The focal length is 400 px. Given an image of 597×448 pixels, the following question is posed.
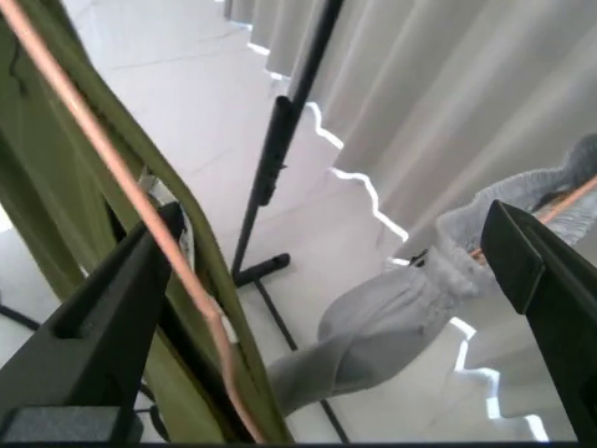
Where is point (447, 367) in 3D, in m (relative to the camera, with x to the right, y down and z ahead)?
(0.493, 0.478, 1.328)

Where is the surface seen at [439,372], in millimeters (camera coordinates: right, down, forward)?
(461, 487, 1309)

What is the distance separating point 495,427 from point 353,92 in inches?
47.14

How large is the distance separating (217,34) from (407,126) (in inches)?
39.89

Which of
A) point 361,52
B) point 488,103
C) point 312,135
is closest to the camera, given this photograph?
point 488,103

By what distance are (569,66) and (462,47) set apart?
27.2 centimetres

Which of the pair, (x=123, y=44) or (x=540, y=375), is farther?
(x=123, y=44)

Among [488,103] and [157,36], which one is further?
[157,36]

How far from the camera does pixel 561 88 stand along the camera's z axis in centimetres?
84.5

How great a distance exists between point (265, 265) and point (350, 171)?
541 mm

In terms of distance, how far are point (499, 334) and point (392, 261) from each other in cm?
41.5

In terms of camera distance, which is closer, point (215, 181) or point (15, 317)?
point (15, 317)

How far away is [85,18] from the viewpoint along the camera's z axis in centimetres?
170.3

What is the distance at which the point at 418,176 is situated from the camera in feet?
4.293

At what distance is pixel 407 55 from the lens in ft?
3.679

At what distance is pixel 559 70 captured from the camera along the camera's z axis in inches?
33.02

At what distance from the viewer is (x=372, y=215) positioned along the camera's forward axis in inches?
61.05

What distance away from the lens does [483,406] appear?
1.298m

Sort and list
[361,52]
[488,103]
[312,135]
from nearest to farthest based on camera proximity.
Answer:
[488,103]
[361,52]
[312,135]

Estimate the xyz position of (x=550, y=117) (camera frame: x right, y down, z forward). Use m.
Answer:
(0.557, -0.235, 0.881)

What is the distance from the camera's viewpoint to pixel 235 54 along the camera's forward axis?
5.736ft

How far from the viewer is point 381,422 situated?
1.172 m

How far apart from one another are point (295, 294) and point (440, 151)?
630mm
